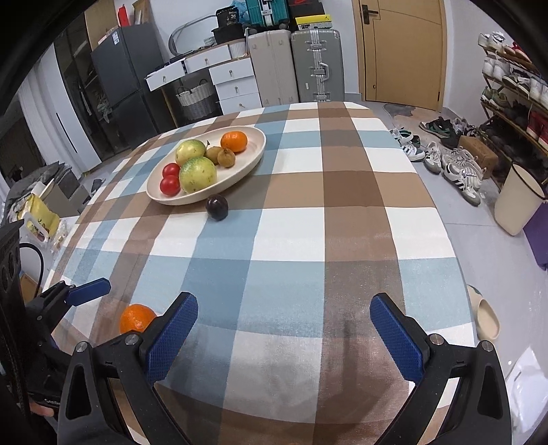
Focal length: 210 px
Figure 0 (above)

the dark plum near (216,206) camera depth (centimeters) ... 21
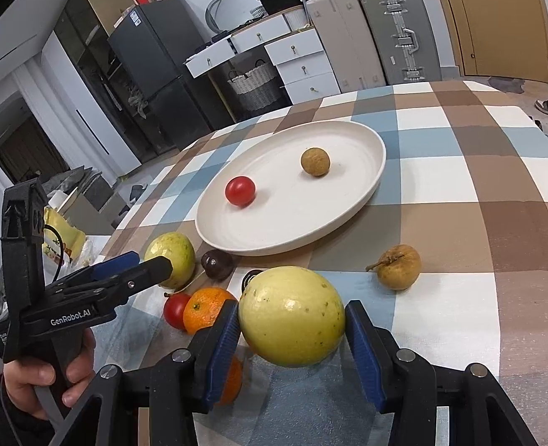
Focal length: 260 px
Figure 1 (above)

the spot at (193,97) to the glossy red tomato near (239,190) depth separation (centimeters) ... 153
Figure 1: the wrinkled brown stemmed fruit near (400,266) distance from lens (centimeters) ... 13
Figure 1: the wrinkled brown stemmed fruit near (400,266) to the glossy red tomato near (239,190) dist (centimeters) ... 18
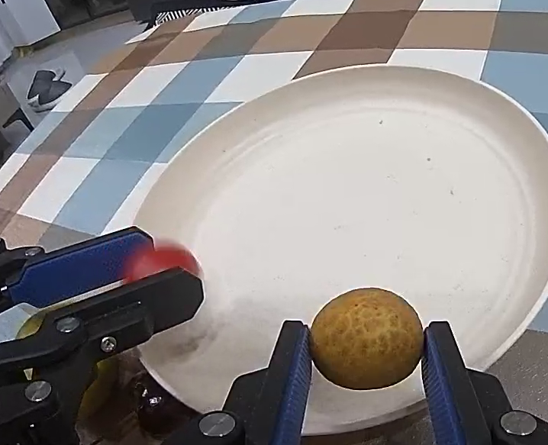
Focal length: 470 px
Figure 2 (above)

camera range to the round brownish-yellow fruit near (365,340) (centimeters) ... 11
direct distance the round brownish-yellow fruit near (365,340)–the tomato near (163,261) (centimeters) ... 9
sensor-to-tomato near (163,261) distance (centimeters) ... 17
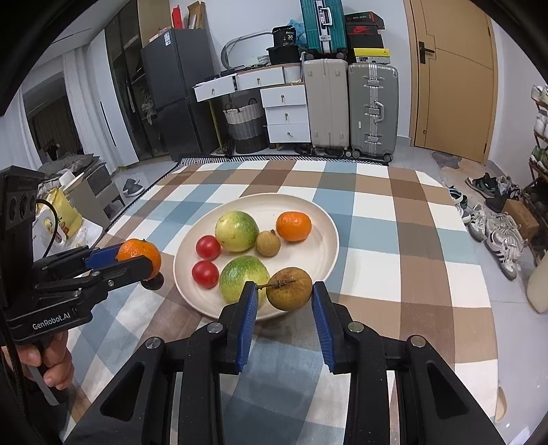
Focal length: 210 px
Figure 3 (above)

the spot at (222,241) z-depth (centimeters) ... 23
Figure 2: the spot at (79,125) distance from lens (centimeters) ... 41
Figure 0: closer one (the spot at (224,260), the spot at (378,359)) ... spot at (378,359)
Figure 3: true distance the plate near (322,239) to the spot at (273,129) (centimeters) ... 155
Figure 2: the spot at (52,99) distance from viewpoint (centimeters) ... 183
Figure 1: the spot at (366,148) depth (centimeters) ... 24
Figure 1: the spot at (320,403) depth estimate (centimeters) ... 11
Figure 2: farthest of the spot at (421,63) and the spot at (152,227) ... spot at (421,63)
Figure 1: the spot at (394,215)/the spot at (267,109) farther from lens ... spot at (267,109)
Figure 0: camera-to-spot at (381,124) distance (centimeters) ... 33
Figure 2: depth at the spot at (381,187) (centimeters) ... 22
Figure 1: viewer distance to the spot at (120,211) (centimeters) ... 169
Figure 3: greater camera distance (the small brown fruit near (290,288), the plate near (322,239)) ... plate
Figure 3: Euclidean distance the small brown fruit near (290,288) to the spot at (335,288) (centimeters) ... 11
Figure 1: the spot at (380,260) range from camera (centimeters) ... 14
